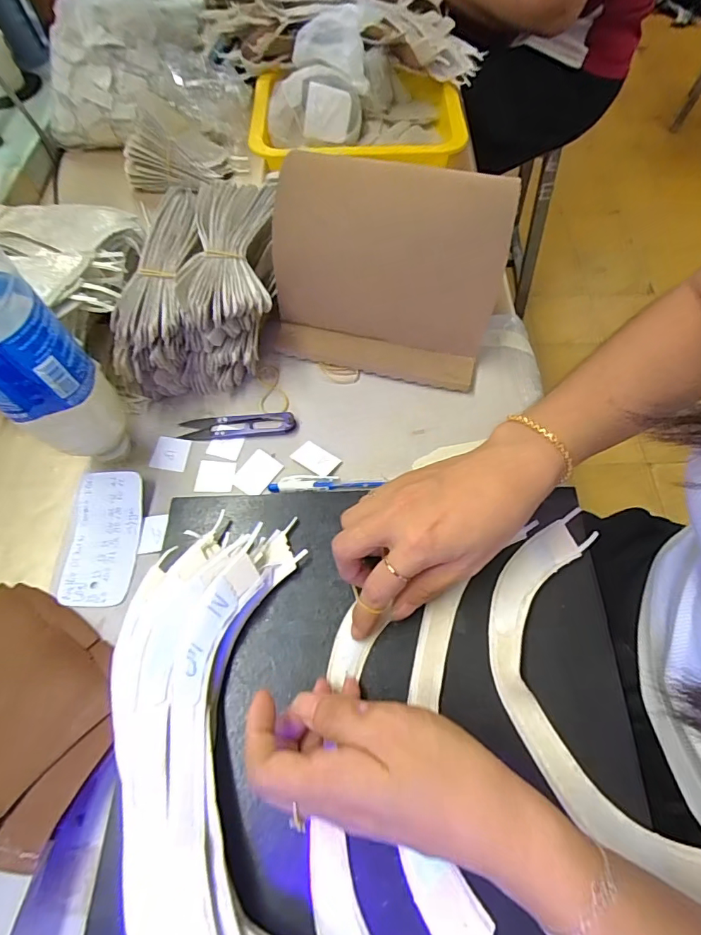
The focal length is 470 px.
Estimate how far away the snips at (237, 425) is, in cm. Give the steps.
Endpoints: (178, 435), (297, 426)
Real size ≈ 10.4 cm
Size in the image = sqrt((297 - 178)^2 + (435 - 426)^2) = 119 px
Distance from the camera = focal length * real size / size in the image = 470 * 10.4 / 119 = 41.1 cm
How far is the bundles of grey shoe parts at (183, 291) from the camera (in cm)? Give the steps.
Endpoints: (204, 182), (204, 394)
Real size ≈ 19.5 cm
Size in the image = 394 - 182 = 212 px
Distance from the camera = focal length * real size / size in the image = 470 * 19.5 / 212 = 43.2 cm
